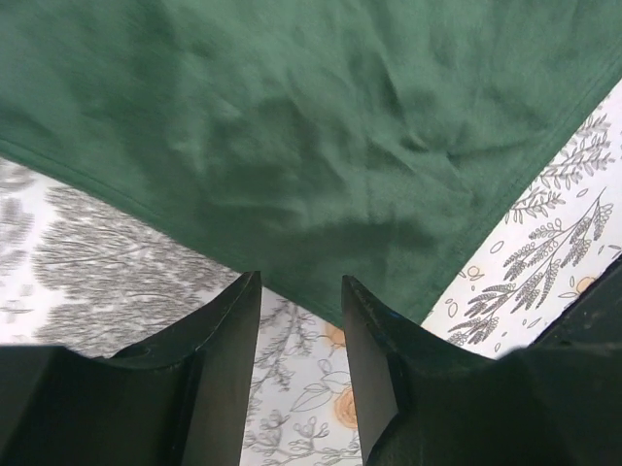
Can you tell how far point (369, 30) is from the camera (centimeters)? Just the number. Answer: 14.7
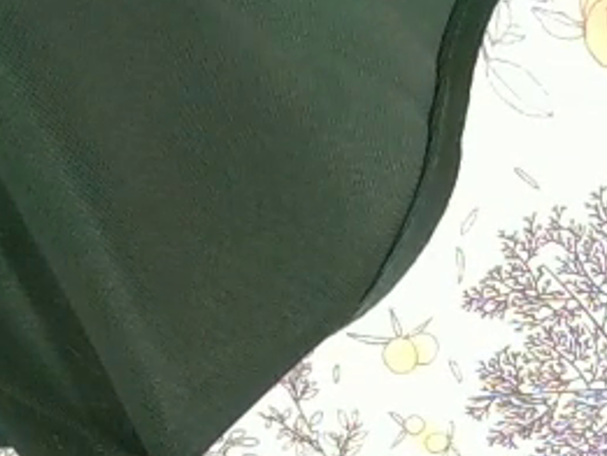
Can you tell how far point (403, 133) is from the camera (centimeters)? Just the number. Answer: 21.8
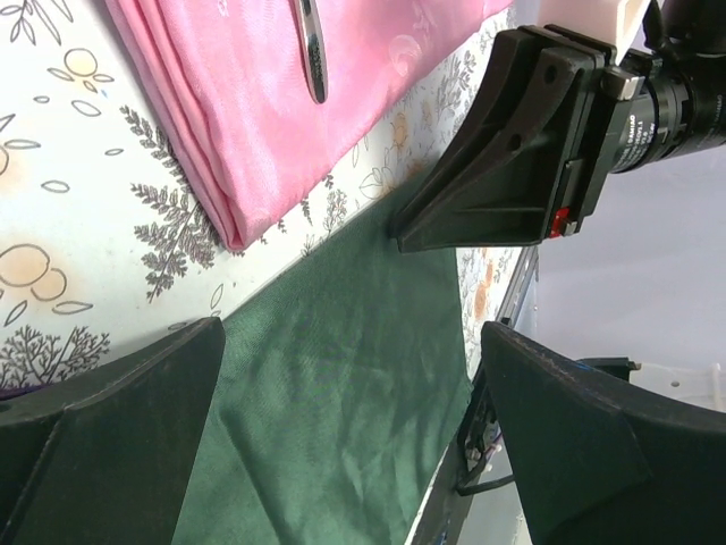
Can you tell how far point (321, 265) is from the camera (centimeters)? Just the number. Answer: 20.6
